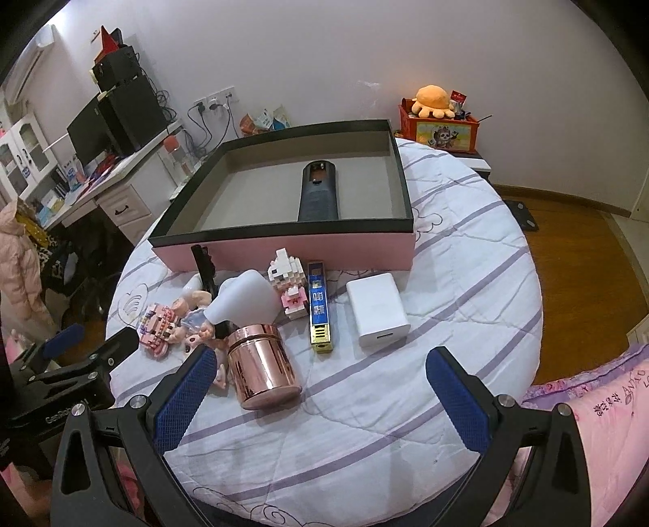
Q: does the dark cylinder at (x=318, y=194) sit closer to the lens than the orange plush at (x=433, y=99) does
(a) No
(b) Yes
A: b
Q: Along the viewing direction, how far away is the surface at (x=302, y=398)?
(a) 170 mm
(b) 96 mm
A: a
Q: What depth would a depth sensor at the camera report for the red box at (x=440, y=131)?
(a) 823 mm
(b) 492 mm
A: a
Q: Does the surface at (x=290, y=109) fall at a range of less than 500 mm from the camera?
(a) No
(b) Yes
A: a
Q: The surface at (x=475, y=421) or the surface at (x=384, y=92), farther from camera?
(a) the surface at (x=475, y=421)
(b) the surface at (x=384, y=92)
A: b
